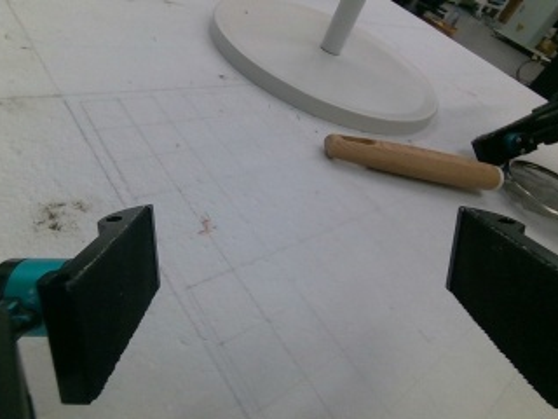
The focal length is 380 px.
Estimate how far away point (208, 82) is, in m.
0.250
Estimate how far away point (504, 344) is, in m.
0.081
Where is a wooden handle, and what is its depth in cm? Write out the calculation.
Location: (398, 159)
Opposite edges: (410, 177), (416, 148)
Span in pixels = sqrt((416 - 410)^2 + (177 - 148)^2) = 30 px
Real span ≈ 1.8 cm
Depth = focal length * real span / span in pixels = 380 * 1.8 / 30 = 22.8 cm
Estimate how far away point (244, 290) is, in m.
0.147
